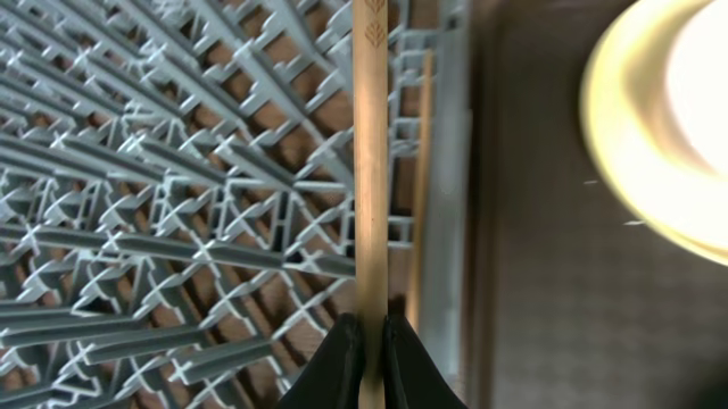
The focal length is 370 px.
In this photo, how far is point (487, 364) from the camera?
8.48 inches

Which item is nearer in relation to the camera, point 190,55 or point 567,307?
point 567,307

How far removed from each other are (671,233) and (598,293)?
50 mm

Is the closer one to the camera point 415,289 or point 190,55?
point 415,289

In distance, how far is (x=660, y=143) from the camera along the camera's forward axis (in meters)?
0.203

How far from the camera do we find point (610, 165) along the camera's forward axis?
0.711 feet

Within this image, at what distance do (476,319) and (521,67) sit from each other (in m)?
0.172

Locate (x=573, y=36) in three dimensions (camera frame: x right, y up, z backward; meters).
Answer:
(0.141, 0.115, -0.250)

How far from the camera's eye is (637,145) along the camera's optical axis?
0.214 m

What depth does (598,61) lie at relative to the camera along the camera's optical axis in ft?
0.760

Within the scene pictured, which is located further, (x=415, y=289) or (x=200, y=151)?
(x=200, y=151)

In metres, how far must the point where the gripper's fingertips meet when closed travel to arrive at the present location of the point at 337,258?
0.147

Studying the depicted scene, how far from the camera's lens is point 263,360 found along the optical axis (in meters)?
0.248

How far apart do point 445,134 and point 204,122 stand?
216 millimetres

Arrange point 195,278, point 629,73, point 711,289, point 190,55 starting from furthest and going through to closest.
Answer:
1. point 190,55
2. point 195,278
3. point 629,73
4. point 711,289

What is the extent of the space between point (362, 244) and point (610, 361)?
7.71 inches

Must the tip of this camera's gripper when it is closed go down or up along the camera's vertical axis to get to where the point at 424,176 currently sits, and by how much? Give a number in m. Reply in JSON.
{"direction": "up", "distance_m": 0.052}

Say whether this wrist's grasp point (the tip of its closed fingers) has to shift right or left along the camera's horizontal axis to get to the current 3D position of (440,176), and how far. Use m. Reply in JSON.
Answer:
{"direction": "right", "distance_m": 0.032}

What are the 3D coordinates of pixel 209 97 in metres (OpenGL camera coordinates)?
(-0.121, 0.084, -0.285)

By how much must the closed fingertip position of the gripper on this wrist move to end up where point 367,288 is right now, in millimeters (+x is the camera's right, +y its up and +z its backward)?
(1, 14, 8)

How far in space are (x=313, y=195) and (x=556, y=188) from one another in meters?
0.159

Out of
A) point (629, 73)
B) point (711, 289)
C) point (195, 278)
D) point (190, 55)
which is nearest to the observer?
point (711, 289)

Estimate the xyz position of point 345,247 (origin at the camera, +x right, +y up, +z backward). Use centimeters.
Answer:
(-1.4, -2.7, -24.3)

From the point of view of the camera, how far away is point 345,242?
243mm

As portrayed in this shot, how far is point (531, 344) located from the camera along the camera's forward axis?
21.3 cm

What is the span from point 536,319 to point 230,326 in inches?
7.91

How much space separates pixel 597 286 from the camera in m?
0.213
